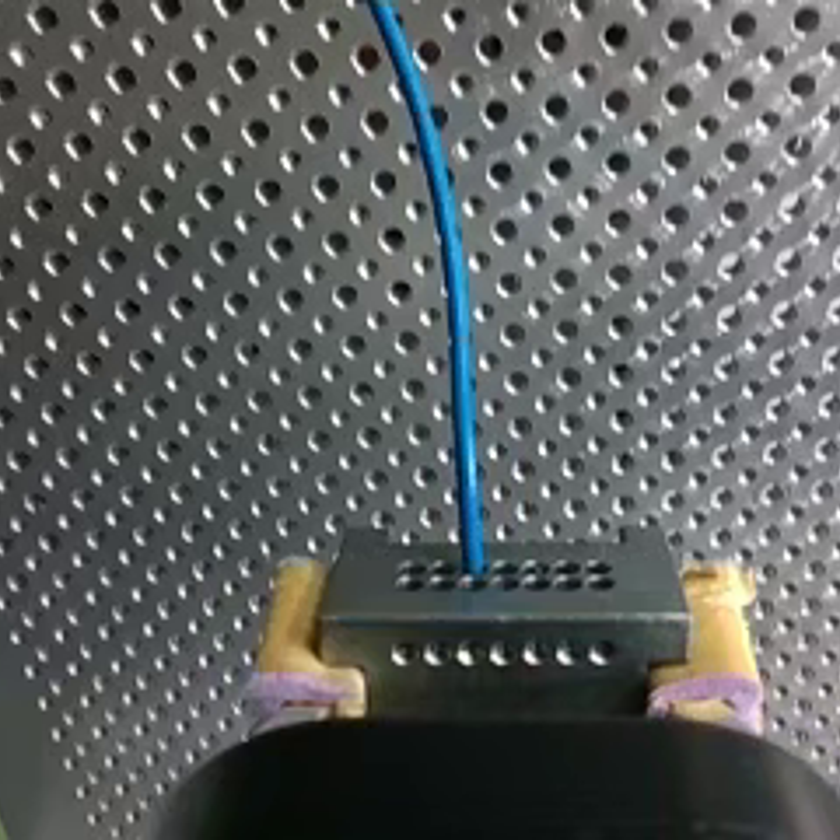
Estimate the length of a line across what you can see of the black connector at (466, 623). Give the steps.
Physical size ≈ 3.9 cm
Edges: (320, 623), (684, 623)
Size in pixels = 684 − 320 = 364 px
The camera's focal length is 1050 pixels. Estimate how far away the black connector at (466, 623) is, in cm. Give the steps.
Distance from the camera = focal length × physical size / size in pixels = 1050 × 3.9 / 364 = 11.2 cm
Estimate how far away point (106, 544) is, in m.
0.44
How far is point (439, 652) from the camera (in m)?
0.12
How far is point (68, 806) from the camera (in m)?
0.53
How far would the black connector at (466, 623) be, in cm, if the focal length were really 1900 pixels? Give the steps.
Distance from the camera = focal length × physical size / size in pixels = 1900 × 3.9 / 364 = 20.4 cm
